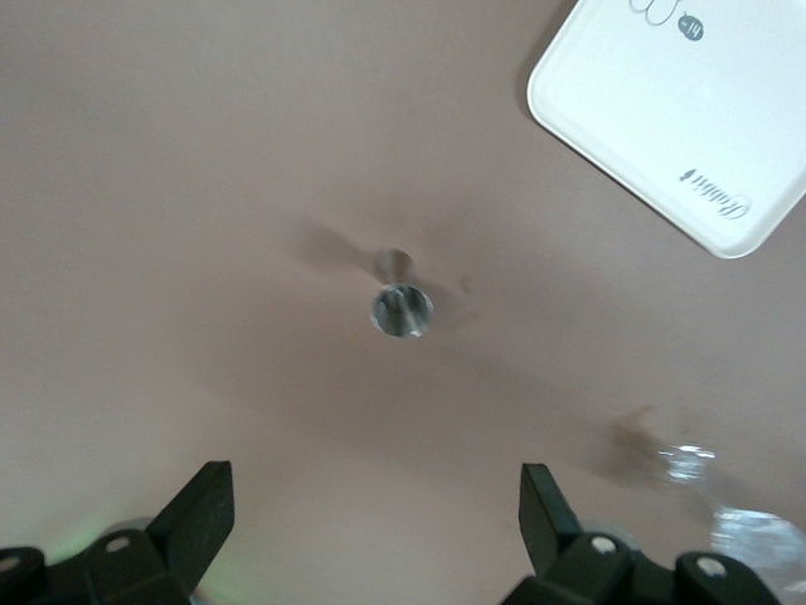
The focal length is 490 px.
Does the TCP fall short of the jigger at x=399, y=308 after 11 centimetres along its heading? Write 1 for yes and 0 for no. 1
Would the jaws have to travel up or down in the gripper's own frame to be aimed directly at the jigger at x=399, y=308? up
